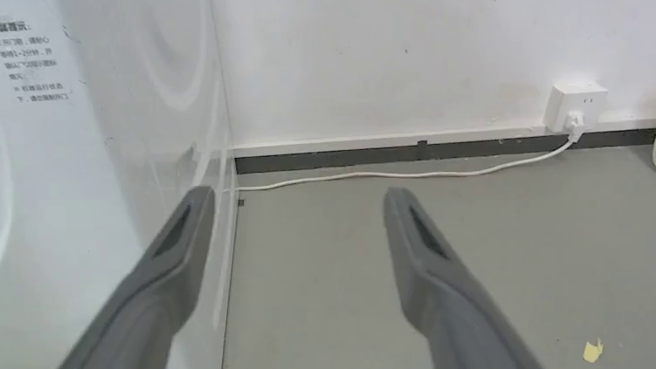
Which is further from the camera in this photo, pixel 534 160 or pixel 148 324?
pixel 534 160

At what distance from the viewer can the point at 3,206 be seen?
11.17 inches

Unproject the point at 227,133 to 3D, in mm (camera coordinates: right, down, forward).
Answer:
(-191, -99, 784)

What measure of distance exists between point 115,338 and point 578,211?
90.6 centimetres

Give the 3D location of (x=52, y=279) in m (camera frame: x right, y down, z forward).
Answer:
(-0.220, 0.076, 0.319)

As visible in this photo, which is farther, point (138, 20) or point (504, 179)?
point (504, 179)

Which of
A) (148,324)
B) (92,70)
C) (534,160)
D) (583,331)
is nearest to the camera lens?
(148,324)

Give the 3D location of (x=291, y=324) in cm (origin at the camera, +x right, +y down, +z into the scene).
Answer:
(-5.6, 20.7, 63.5)

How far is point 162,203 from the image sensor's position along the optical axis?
0.349 meters

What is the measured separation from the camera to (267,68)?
0.787 meters

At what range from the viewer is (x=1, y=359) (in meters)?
0.378

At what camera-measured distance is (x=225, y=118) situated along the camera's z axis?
775 millimetres

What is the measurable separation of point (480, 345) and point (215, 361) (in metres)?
0.517

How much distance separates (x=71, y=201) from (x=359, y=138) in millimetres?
671

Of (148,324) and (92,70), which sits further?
(92,70)

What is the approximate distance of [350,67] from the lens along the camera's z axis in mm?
806

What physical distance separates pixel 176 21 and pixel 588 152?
0.907m

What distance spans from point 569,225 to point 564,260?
89mm

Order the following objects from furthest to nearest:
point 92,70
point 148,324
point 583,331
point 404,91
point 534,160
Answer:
point 534,160, point 404,91, point 583,331, point 92,70, point 148,324

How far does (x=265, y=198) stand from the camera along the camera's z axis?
2.814ft

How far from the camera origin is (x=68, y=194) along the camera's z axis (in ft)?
0.892

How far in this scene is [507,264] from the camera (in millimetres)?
730

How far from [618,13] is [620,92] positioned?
0.172 meters
